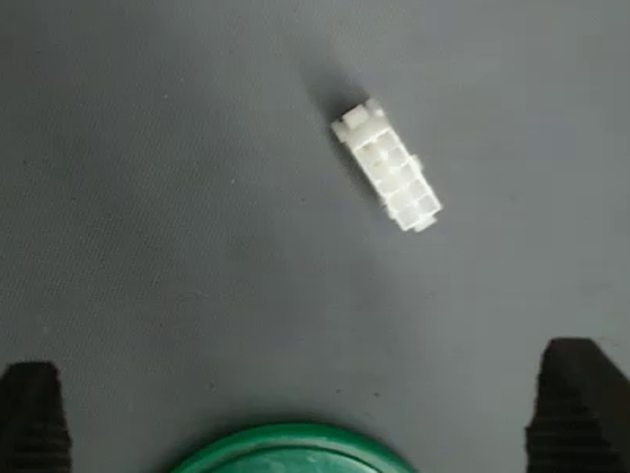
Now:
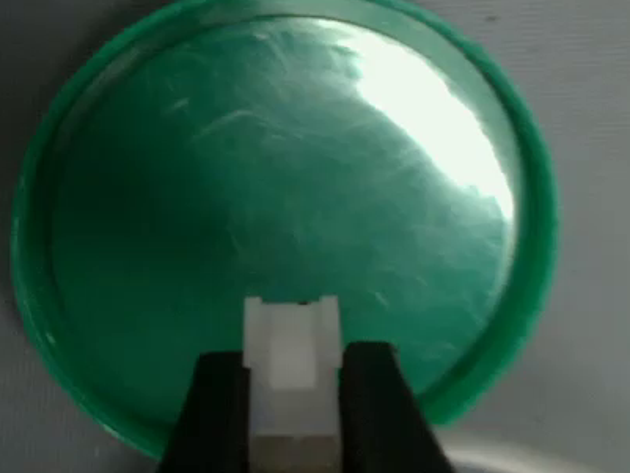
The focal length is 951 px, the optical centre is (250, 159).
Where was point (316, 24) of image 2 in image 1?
[346, 460]
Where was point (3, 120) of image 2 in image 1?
[143, 468]
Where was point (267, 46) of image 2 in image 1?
[314, 466]
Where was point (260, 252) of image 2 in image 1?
out of view
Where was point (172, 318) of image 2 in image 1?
out of view
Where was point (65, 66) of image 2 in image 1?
[190, 447]
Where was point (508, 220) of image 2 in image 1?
out of view
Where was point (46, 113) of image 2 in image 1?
out of view
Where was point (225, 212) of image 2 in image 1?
out of view
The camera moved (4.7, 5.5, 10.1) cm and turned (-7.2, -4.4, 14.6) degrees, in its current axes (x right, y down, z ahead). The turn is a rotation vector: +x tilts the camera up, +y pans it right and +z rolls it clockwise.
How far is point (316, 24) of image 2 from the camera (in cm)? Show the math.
Match in image 1: (346, 460)
Lens distortion: small
Without the rotation = (346, 460) rotated by (7.2, 4.4, -14.6) degrees = (473, 295)
Shift in y = 295 - 24 = 271 px
Pixels from centre = 295 - 159 = 136 px
Depth = (focal length * move down - pixels from centre * move ahead) / shift = (951 * 5.5 - 136 * 10.1) / 271 = (5230.5 - 1373.6) / 271 = 3856.9 / 271 = 14.2 cm
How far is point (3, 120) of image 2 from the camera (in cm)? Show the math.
Match in image 1: (143, 468)
Lens distortion: small
Without the rotation = (143, 468) rotated by (7.2, 4.4, -14.6) degrees = (282, 348)
Shift in x = 282 - 3 = 279 px
Pixels from centre = 282 - 250 = 32 px
Depth = (focal length * move right - pixels from centre * move ahead) / shift = (951 * 4.7 - 32 * 10.1) / 279 = (4469.7 - 323.2) / 279 = 4146.5 / 279 = 14.9 cm
